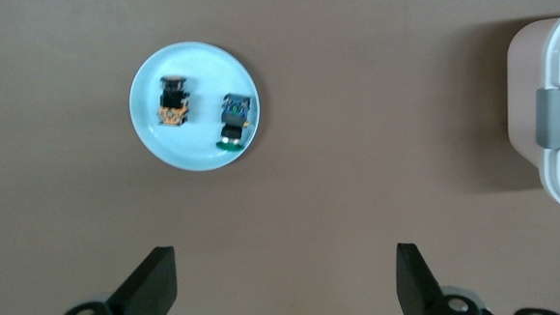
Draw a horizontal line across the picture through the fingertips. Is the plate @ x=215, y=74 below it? no
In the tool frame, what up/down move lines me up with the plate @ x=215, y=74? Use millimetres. up: 80 mm
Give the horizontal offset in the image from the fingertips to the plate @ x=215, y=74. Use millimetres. left: 128 mm
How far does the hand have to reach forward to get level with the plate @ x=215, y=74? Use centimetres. 37.8 cm
